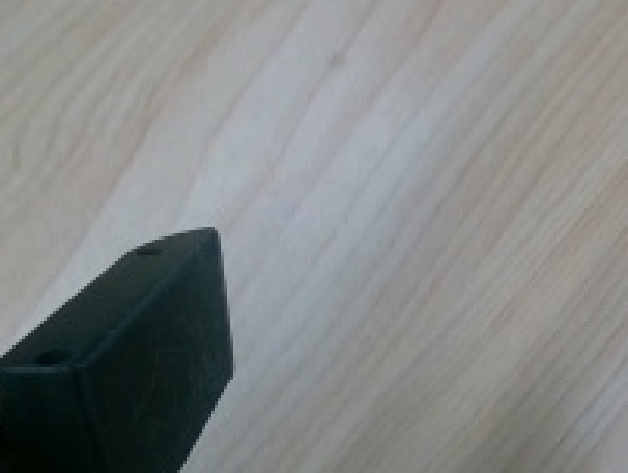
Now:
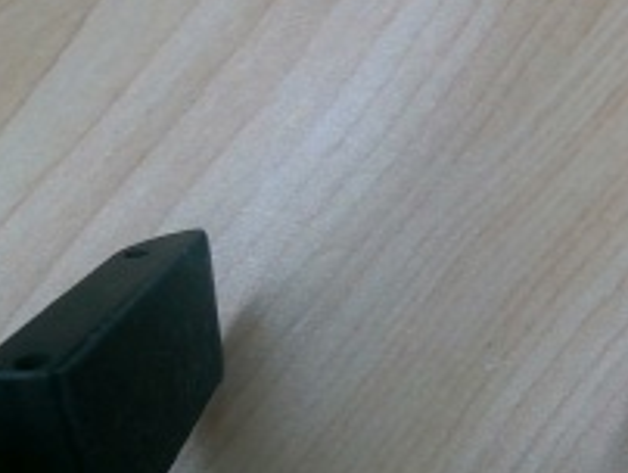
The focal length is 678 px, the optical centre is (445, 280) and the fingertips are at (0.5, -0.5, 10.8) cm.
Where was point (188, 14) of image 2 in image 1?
[179, 215]
